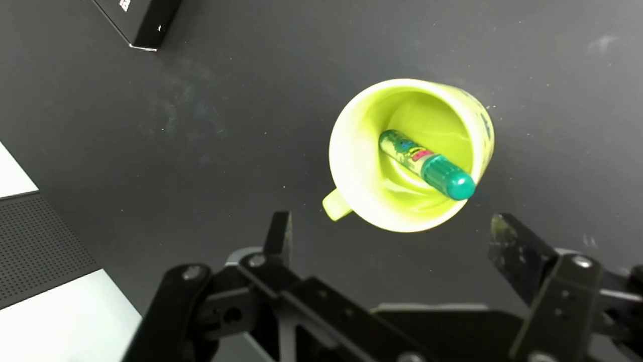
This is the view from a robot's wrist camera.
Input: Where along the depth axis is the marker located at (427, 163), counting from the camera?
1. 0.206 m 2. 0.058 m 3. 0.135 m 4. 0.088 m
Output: 1
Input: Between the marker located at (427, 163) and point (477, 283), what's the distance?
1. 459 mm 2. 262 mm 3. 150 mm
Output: 3
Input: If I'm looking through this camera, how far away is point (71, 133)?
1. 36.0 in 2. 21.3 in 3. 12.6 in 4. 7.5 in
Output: 2
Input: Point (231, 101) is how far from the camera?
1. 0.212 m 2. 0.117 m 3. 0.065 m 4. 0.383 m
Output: 4
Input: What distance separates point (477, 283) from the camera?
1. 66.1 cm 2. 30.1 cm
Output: 2
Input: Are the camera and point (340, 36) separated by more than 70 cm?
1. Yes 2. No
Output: 2
